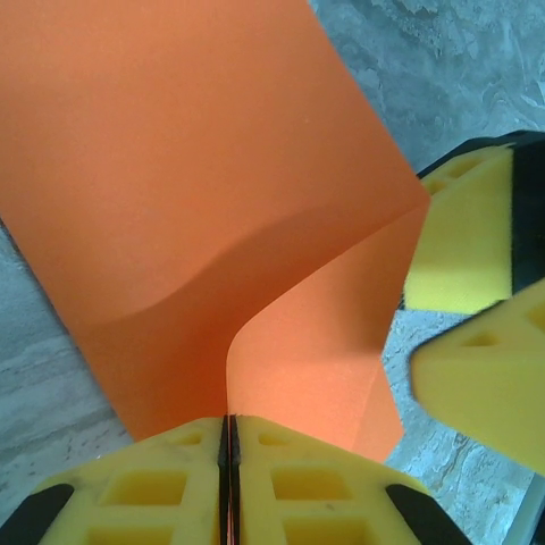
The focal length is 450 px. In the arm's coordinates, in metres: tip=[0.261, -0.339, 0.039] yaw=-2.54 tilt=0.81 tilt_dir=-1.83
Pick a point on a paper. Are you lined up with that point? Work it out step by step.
Paper: at (176, 156)
Spot straight below the gripper: (173, 417)
Offset right in the image ≈ -0.001 m
Offset up in the image ≈ 0.065 m
Image right, in the arm's axes = (cos(yaw), sin(yaw)) = (cos(-2.54), sin(-2.54)) = (-0.824, -0.566)
Image up, in the arm's axes = (-sin(yaw), cos(yaw)) = (0.566, -0.824)
Move = offset right · image right + offset up · image up = -0.001 · (-0.824, -0.566) + 0.065 · (0.566, -0.824) = (0.038, -0.053) m
Goal = tip + move = (0.261, -0.339) + (0.038, -0.053) = (0.299, -0.392) m
Length of the move = √(0.038² + (-0.053)²) = 0.065 m
Lined up (within 0.02 m)? 0.065 ≥ 0.02, so no
